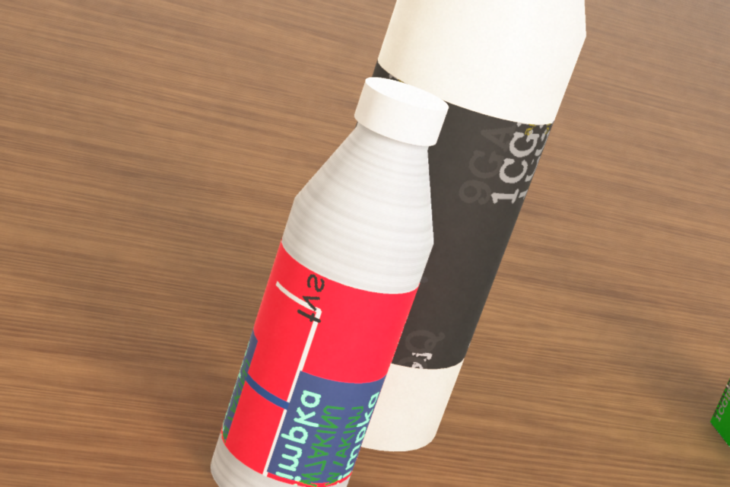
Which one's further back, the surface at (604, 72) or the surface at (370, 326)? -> Of the surface at (604, 72) and the surface at (370, 326), the one sitting further away is the surface at (604, 72).
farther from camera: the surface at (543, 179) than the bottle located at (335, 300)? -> Yes.
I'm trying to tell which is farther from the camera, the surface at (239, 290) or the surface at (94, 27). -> Measured from the camera, the farther of the surface at (239, 290) and the surface at (94, 27) is the surface at (94, 27).
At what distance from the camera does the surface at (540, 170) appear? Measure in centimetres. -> Looking through the camera, the surface at (540, 170) is about 110.8 cm away.
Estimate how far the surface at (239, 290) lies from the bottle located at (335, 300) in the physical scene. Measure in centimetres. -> The vector from the bottle located at (335, 300) to the surface at (239, 290) has a length of 22.0 cm.
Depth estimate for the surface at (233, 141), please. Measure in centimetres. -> Relative to the camera, the surface at (233, 141) sits at a depth of 90.8 cm.
